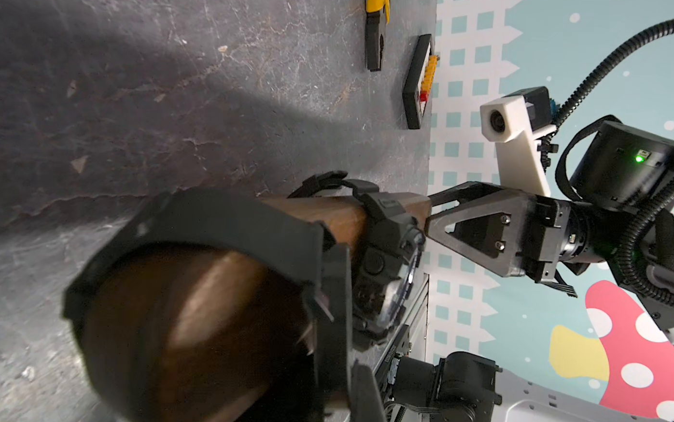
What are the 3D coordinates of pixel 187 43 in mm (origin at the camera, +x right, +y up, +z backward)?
(-70, 73, -150)

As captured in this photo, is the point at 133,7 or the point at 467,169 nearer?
the point at 133,7

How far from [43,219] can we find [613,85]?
2.585 ft

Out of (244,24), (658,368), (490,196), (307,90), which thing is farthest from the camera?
(658,368)

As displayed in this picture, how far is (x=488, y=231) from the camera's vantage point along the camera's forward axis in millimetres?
276

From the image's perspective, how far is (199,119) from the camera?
0.522 ft

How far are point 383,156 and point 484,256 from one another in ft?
0.621

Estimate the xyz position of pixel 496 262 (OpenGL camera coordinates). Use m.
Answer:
(0.134, -0.040, -0.275)

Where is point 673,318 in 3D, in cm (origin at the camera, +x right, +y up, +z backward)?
(29.3, -8.8, -28.6)

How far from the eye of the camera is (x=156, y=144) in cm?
14.0

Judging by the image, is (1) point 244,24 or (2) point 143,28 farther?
(1) point 244,24

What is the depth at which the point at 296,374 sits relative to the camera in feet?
0.298

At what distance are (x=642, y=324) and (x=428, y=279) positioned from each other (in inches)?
15.34

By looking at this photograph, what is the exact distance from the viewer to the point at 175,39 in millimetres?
144

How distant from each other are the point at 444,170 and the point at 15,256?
2.371 feet

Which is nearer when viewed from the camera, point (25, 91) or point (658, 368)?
point (25, 91)

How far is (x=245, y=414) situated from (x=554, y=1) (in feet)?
2.589

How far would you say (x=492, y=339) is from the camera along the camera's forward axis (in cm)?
73.2

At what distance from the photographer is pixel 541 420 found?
1.333ft

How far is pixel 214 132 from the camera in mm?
168

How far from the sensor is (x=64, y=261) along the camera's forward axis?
0.114 meters

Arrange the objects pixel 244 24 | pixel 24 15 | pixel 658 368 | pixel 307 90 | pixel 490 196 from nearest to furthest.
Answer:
pixel 24 15 < pixel 244 24 < pixel 307 90 < pixel 490 196 < pixel 658 368
